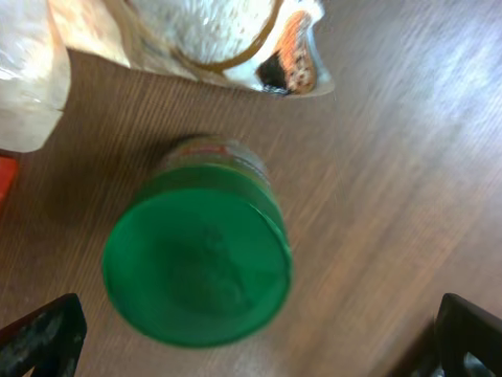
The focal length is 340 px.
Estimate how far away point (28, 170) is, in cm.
18.2
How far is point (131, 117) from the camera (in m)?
0.177
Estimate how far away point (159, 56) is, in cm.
14.8
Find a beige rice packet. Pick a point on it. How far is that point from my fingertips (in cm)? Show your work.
Where the fingertips would meet: at (263, 312), depth: about 9.5 cm
Beige rice packet: at (237, 43), depth: about 13.5 cm
Forward = object depth - fingertip depth = 13.5 - 9.5 = 4.0 cm
Right of the fingertips: about -1.0 cm
Down from the fingertips: about -9.2 cm
Straight-line distance = sqrt(forward^2 + right^2 + down^2) = sqrt(4.0^2 + (-1.0)^2 + (-9.2)^2) = 10.1 cm
